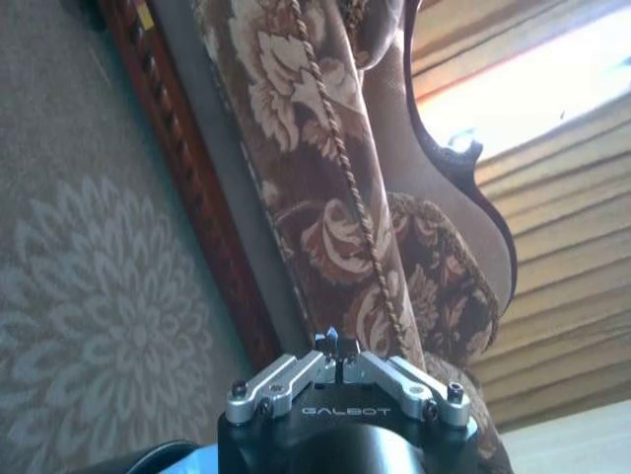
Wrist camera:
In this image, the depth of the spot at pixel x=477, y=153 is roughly 60.4 inches.
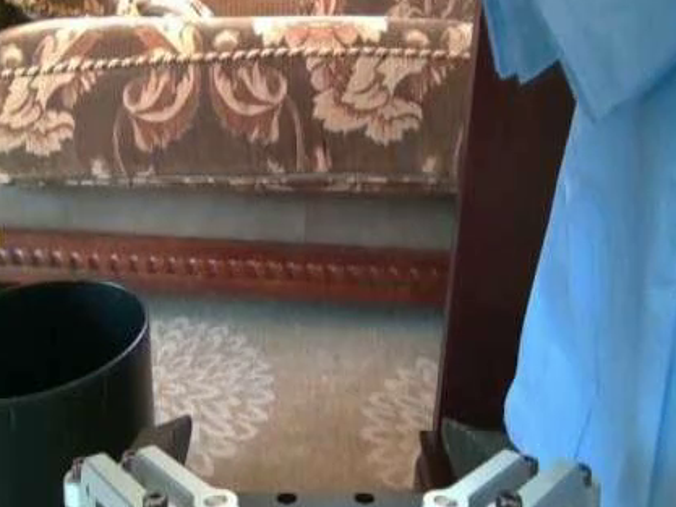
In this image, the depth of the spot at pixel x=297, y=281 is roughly 40.5 inches.
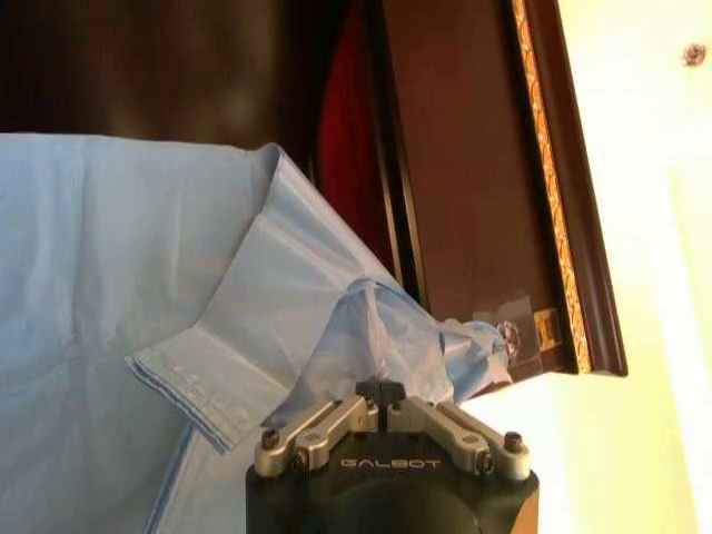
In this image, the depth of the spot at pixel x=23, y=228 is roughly 8.6 inches.
